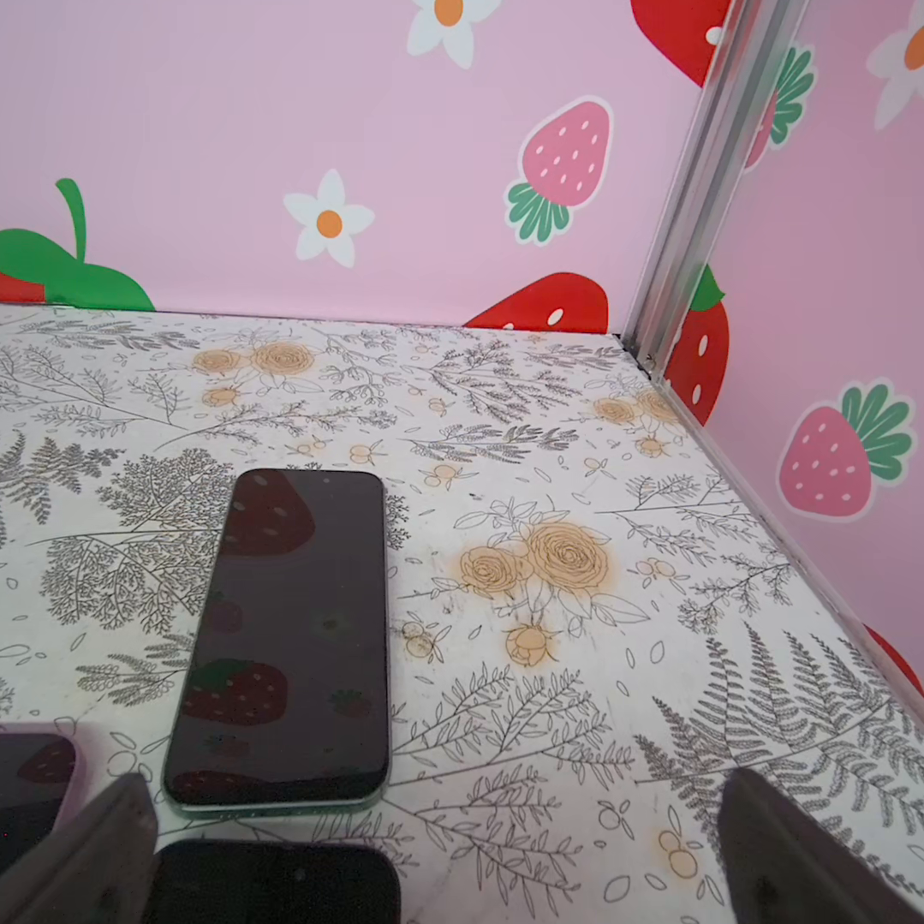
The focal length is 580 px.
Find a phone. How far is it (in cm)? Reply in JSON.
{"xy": [277, 742], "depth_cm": 18.9}
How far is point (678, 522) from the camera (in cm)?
30.8
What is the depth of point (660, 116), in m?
0.419
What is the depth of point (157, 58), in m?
0.357
